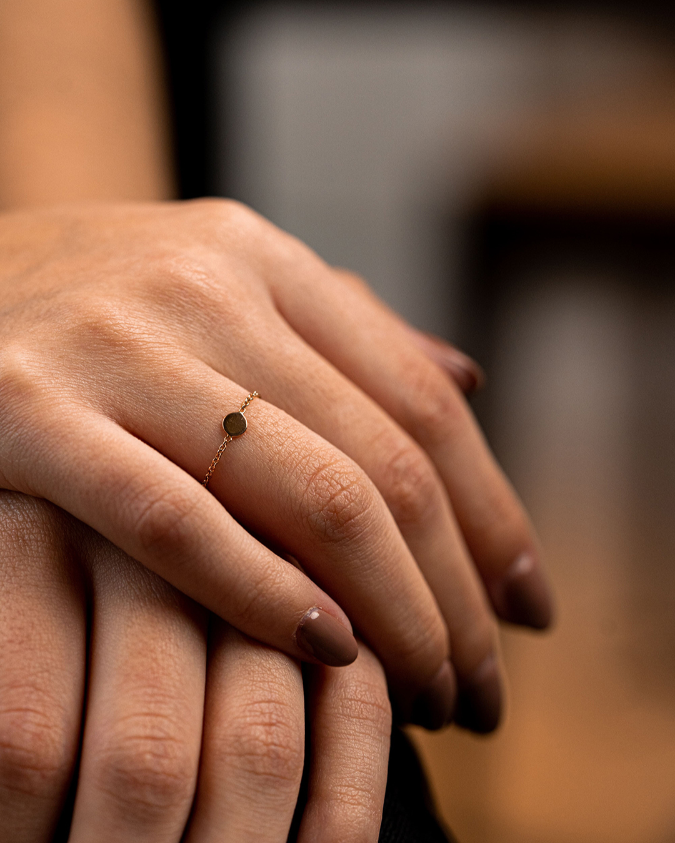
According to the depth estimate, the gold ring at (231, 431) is 6.9 in from the camera.
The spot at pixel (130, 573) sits 6.6 in from the camera.
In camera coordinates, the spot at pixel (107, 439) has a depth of 6.5 in.
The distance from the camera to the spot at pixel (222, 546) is 6.4 in.
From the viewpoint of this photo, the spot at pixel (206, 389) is 6.9 in away.
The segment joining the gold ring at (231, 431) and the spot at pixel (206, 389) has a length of 0.3 in.
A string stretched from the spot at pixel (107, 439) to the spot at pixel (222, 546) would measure 0.9 in.
